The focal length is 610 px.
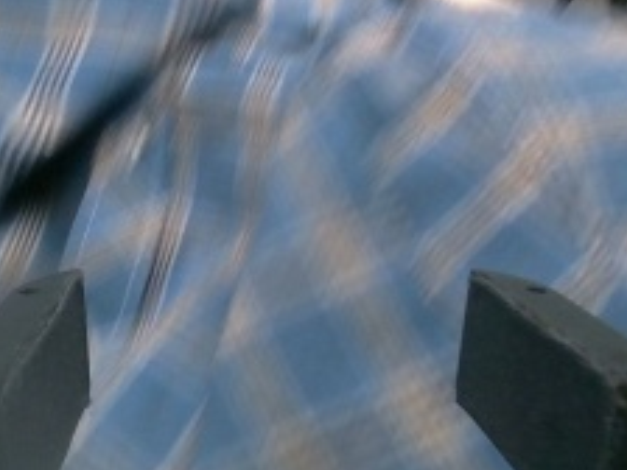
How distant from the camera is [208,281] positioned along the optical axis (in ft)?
0.615

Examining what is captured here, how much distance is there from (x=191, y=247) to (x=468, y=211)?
8.8 centimetres

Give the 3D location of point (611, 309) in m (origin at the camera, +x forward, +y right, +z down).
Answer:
(0.162, 0.073, 0.019)

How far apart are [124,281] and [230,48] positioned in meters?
0.086

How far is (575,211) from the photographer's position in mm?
172

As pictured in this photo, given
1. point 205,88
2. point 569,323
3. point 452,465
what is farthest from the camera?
point 205,88

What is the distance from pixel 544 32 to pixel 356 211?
3.40 inches

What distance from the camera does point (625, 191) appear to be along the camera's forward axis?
17.5cm

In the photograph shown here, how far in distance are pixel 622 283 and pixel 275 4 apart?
209mm

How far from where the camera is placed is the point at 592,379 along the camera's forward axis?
0.247 ft

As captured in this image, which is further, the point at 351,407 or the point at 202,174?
the point at 202,174

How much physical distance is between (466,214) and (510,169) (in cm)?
1.7

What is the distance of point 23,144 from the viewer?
186 mm

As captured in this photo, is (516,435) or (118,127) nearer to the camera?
(516,435)

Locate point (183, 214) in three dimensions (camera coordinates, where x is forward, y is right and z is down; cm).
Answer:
(20.7, -4.5, -0.7)

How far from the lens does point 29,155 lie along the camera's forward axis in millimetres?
188

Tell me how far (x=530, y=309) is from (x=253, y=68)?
0.454 feet

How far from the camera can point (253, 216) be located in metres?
0.199

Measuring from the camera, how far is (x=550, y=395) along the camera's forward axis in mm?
83

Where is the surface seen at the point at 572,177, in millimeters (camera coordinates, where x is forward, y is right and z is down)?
(176, 68, -15)

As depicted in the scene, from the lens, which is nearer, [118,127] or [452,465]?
[452,465]

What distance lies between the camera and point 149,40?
197 mm

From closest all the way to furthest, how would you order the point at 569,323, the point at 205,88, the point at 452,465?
the point at 569,323, the point at 452,465, the point at 205,88
